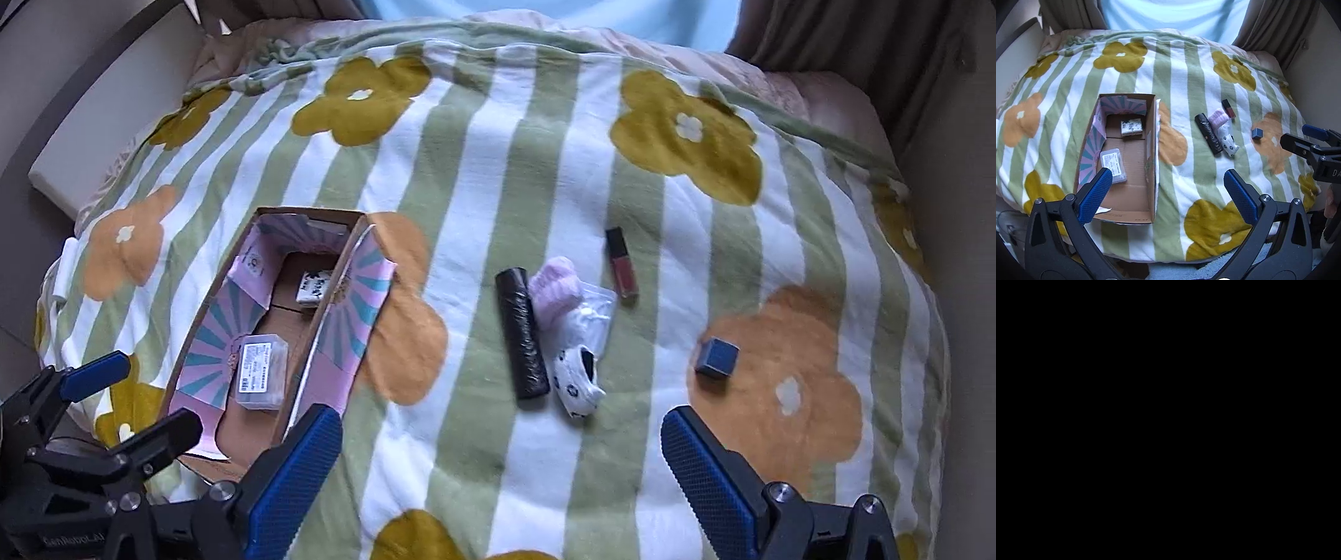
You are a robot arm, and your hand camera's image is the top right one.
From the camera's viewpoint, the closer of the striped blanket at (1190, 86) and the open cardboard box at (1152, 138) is the open cardboard box.
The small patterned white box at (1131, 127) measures 6.6 centimeters across.
